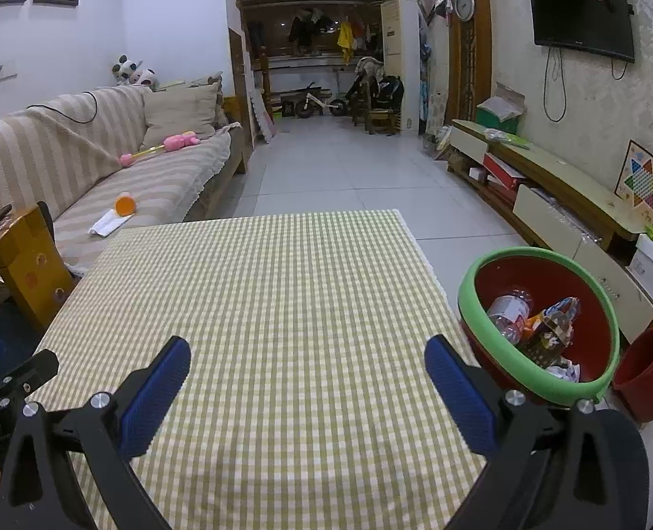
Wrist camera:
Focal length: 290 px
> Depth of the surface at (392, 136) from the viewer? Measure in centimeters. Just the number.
289.2
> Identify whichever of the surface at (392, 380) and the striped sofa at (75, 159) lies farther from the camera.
striped sofa at (75, 159)
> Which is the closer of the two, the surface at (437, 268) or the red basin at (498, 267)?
red basin at (498, 267)
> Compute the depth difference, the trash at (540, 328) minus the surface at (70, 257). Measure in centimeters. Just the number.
-21.6
